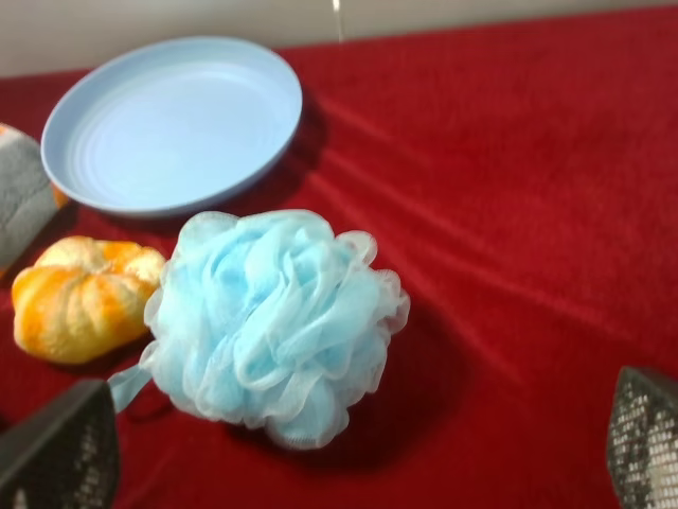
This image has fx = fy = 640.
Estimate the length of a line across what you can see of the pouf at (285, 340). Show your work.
Actual size ≈ 13.7 cm
Opposite edges: (161, 286), (379, 382)
Size in the image = sqrt((379 - 161)^2 + (382 - 286)^2) = 238 px
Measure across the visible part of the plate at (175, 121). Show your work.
Actual size ≈ 21.9 cm
Opposite edges: (43, 160), (301, 95)
Size in the image = sqrt((301 - 43)^2 + (160 - 95)^2) = 266 px
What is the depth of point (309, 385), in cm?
33.6
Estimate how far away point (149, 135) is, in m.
0.581
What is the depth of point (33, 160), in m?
0.531
